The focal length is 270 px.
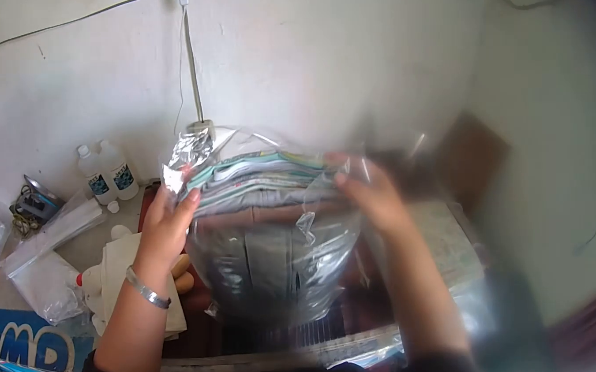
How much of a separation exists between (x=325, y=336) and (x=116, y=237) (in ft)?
1.935

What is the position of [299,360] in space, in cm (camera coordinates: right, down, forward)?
(1.8, 36.1, 48.6)

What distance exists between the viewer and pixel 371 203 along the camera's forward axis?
0.320 meters

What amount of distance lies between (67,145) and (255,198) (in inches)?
28.99

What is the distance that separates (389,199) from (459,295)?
1.173ft

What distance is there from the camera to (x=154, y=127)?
71.6cm

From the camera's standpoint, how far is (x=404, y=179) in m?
0.916

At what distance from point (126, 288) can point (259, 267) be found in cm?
17.0

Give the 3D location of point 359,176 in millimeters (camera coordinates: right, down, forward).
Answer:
(78, -13, 337)

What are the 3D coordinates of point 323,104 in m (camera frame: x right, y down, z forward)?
(0.084, -0.250, 0.813)

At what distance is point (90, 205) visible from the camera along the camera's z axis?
0.731 metres

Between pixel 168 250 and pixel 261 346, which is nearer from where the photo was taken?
pixel 168 250

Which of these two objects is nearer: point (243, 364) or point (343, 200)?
point (343, 200)

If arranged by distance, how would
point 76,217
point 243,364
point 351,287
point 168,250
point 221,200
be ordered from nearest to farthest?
point 168,250 → point 221,200 → point 243,364 → point 351,287 → point 76,217

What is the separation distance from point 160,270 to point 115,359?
0.130 metres

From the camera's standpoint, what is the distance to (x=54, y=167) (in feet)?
2.125

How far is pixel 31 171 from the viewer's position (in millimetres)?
625

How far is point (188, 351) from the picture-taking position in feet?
1.617

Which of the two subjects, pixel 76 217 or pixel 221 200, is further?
pixel 76 217

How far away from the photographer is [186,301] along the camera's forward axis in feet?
1.834

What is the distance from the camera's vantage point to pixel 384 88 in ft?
2.808

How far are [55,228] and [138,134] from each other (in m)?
0.446

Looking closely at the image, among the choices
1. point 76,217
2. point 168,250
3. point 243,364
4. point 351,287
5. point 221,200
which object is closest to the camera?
point 168,250
